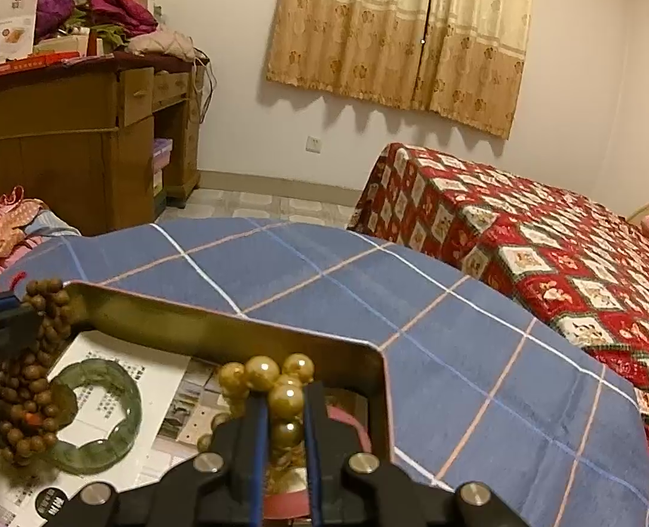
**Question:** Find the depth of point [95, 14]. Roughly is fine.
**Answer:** ~36 in.

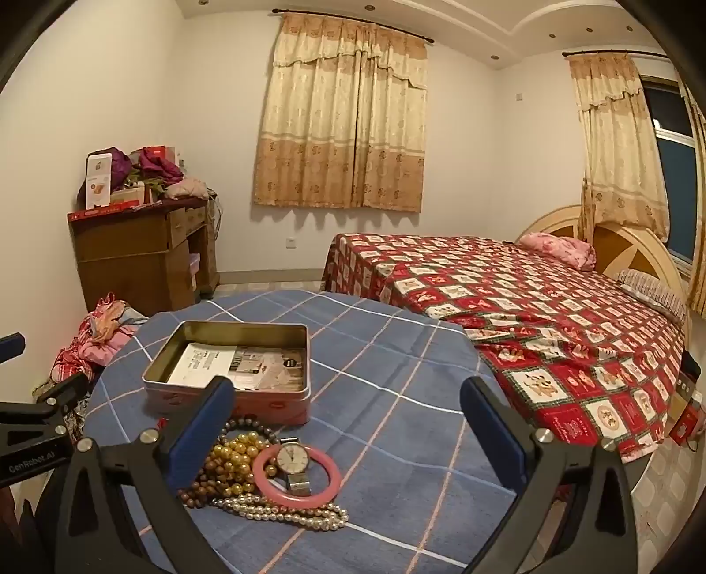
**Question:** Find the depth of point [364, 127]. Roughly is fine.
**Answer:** ~78 in.

